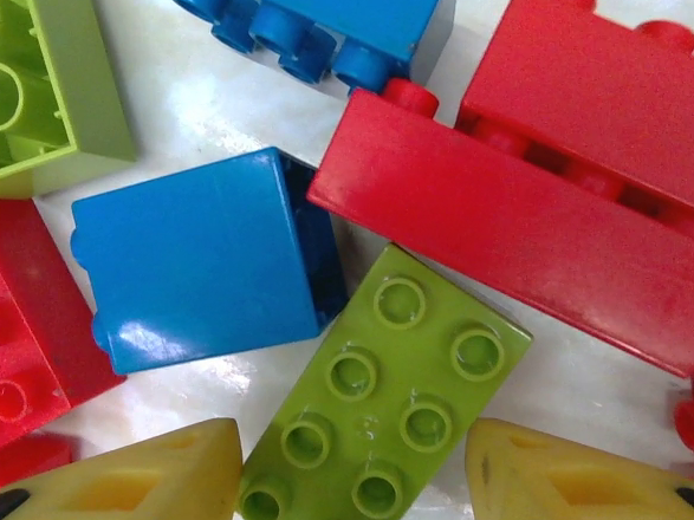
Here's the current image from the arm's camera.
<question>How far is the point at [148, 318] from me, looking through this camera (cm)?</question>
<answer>Looks like 8.2 cm.</answer>
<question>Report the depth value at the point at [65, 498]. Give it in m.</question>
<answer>Somewhere near 0.062 m.</answer>
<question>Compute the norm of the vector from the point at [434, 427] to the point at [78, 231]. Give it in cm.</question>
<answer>I'd say 7.3 cm.</answer>
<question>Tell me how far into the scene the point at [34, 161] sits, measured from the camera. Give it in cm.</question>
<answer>It's roughly 9.0 cm from the lens.</answer>
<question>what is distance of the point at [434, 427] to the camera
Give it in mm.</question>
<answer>85 mm.</answer>
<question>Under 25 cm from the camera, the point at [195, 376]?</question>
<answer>yes</answer>
